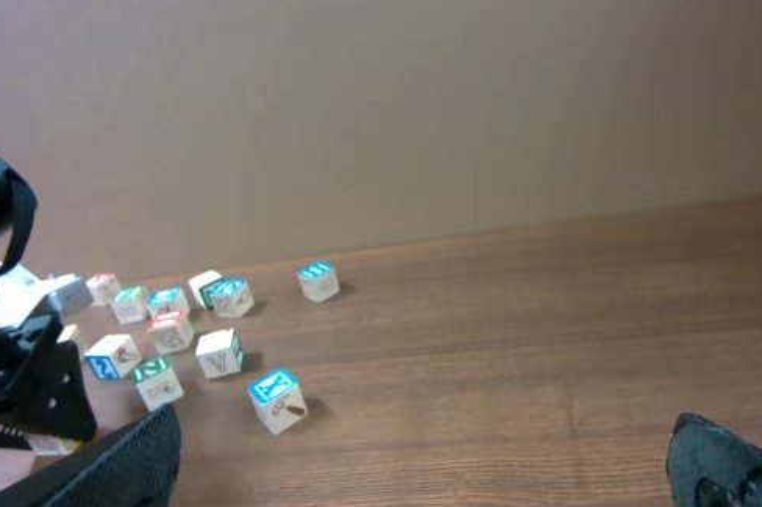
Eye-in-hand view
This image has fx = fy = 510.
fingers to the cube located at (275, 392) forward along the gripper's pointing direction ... 21.5 cm
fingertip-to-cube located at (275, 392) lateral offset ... Left by 10.8 cm
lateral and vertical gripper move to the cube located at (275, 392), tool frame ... Left by 10.8 cm, down by 17.1 cm
